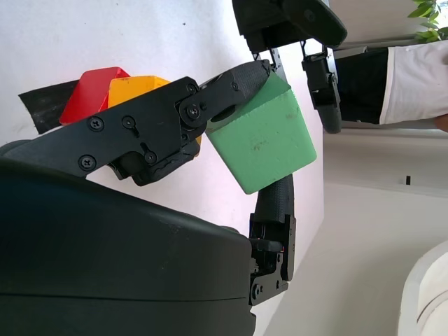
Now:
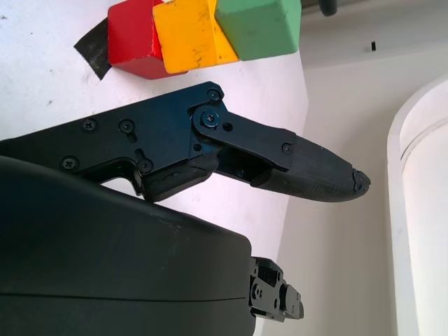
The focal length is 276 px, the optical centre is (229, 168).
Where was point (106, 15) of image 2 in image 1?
[78, 78]
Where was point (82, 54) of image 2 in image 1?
[26, 105]
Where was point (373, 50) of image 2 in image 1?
[407, 183]
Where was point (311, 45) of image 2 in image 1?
[344, 163]
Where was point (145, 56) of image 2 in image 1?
hidden
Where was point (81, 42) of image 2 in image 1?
[31, 93]
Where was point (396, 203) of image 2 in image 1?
out of view
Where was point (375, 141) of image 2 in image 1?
[392, 283]
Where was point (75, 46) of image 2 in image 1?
[20, 95]
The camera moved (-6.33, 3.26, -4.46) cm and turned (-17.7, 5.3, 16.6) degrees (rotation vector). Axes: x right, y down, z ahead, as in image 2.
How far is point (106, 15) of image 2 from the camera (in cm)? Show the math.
Match in image 1: (78, 78)
Lens distortion: small
With the camera's turn undone = (78, 78) rotated by (17.7, -5.3, -16.6) degrees = (-20, 26)
Shift in x = -20 - 106 = -126 px
Pixels from centre = -20 - 229 = -249 px
Depth = (focal length * move right - pixels from centre * move ahead) / shift = (276 * (-6.33) - (-249) * (-4.46)) / (-126) = (-1747.08 - 1110.54) / (-126) = -2857.62 / (-126) = 22.7 cm
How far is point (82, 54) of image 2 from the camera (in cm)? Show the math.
Match in image 1: (26, 105)
Lens distortion: small
With the camera's turn undone = (26, 105) rotated by (17.7, -5.3, -16.6) degrees = (-64, 77)
Shift in x = -64 - 82 = -146 px
Pixels from centre = -64 - 229 = -293 px
Depth = (focal length * move right - pixels from centre * move ahead) / shift = (276 * (-6.33) - (-293) * (-4.46)) / (-146) = (-1747.08 - 1306.78) / (-146) = -3053.86 / (-146) = 20.9 cm
